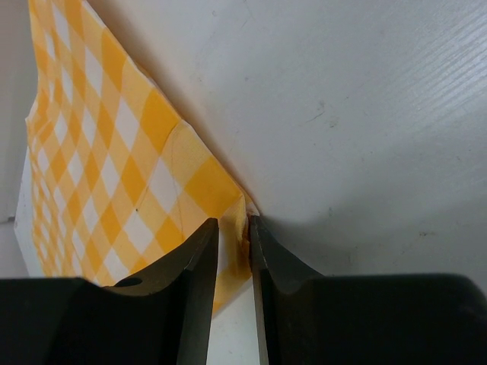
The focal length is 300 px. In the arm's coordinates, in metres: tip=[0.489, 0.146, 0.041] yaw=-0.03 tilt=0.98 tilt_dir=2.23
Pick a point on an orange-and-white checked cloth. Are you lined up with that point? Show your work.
Orange-and-white checked cloth: pixel (127, 180)
Spot straight below the gripper: (234, 223)
Offset right in the picture ~ -0.109 m
Offset up in the picture ~ 0.011 m
Picture right, in the arm's axes = (cos(yaw), sin(yaw)) = (cos(-0.03), sin(-0.03)) = (1.000, -0.030)
Picture up, in the arm's axes = (-sin(yaw), cos(yaw)) = (0.030, 1.000)
Move = offset right * picture right + offset up * picture up = -0.109 * (1.000, -0.030) + 0.011 * (0.030, 1.000) = (-0.109, 0.014) m
Goal = tip + move = (0.489, 0.146) + (-0.109, 0.014) = (0.380, 0.160) m
Distance to move = sqrt((-0.109)**2 + 0.014**2) = 0.110 m
Lined up (within 0.02 m)? 0.110 >= 0.02, so no
